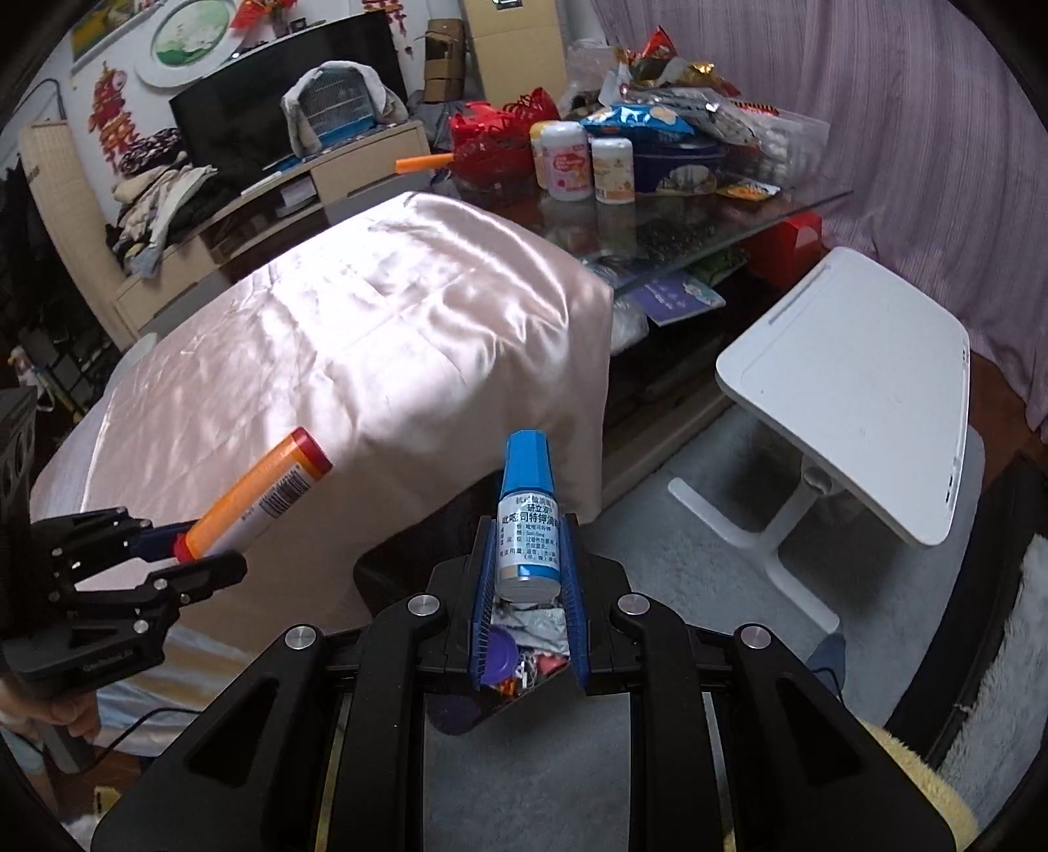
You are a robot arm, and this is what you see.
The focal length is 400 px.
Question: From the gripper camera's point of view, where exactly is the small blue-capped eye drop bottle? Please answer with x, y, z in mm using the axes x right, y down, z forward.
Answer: 1, 34, 106

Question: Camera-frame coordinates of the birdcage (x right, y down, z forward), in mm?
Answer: -750, -1305, 1143

